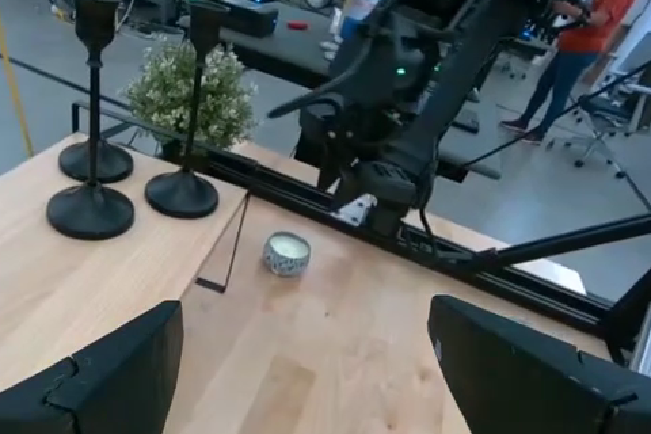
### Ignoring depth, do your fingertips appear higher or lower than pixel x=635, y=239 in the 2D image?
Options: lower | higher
lower

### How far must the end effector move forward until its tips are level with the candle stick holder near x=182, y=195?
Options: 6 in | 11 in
11 in

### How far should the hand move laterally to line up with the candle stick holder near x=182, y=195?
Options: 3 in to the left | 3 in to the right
3 in to the left

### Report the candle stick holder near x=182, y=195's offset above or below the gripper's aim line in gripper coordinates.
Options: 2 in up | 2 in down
2 in down

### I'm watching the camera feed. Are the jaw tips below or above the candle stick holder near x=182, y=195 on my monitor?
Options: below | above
below

